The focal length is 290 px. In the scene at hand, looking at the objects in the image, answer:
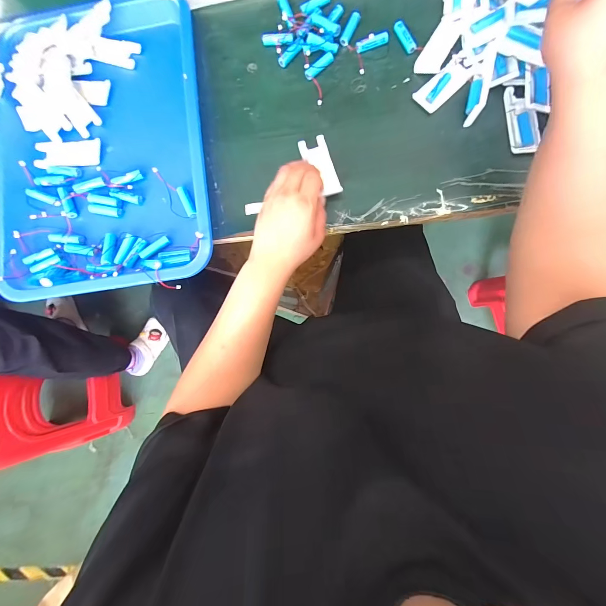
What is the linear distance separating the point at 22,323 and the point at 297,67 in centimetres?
79.0

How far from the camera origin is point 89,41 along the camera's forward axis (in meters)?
0.445

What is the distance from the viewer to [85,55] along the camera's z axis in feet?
1.467

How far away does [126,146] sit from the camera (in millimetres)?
455

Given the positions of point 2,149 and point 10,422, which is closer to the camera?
point 2,149

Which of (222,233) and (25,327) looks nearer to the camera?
(222,233)

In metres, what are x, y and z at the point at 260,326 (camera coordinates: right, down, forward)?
(-0.056, 0.030, 0.383)

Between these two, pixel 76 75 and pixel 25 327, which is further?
pixel 25 327

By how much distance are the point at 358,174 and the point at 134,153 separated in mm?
363

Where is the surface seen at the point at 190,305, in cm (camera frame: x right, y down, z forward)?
(-23.1, 0.2, 59.3)

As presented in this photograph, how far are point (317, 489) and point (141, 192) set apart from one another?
461mm

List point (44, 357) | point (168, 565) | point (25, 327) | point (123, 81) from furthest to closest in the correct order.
point (44, 357), point (25, 327), point (123, 81), point (168, 565)

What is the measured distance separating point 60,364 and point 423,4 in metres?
1.126

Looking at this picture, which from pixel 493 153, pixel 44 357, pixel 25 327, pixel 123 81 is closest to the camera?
pixel 493 153

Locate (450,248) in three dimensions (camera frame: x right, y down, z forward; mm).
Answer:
(564, -212, 1088)

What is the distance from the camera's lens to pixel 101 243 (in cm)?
43.0

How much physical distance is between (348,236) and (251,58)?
1.180 feet

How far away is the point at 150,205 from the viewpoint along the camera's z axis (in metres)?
0.440

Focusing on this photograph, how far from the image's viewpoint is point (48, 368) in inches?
30.85

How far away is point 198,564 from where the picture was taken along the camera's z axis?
199 millimetres

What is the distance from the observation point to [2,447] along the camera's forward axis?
0.756 m

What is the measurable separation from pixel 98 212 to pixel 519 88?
0.651 meters

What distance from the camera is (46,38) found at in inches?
16.99
